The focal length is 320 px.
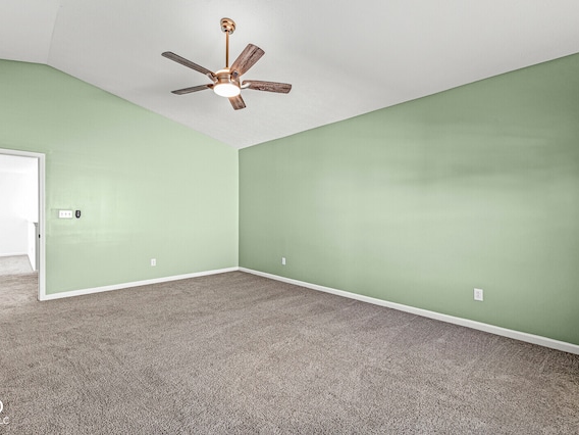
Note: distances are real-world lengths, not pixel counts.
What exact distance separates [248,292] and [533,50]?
4202 mm

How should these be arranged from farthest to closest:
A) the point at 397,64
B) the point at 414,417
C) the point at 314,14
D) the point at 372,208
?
the point at 372,208 > the point at 397,64 > the point at 314,14 > the point at 414,417

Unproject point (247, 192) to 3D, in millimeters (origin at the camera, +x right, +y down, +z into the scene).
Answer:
(-848, -494, 6264)

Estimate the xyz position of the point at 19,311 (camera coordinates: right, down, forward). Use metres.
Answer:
(-3.25, 1.13, 3.68)

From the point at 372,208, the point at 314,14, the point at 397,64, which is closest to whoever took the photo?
the point at 314,14

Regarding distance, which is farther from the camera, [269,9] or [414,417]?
[269,9]

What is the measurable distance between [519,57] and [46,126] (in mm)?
5536

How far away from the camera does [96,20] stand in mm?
3171

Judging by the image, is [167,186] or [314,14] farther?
[167,186]

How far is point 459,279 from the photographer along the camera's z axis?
3.55m

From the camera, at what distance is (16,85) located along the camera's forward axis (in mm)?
3968

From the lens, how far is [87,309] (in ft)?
12.5

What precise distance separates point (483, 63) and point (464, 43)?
0.41 metres

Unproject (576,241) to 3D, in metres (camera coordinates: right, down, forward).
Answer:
(2.46, 0.21, 2.85)

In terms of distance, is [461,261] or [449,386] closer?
[449,386]

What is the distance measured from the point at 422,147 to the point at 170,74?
3.26 m

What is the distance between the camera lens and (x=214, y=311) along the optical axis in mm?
3817

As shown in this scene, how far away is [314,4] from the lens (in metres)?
2.60

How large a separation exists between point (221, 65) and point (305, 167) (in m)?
2.06

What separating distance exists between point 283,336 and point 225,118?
3565mm

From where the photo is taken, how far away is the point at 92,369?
238 cm

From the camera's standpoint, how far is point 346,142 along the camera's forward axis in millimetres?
4597

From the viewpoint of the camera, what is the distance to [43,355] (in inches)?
102
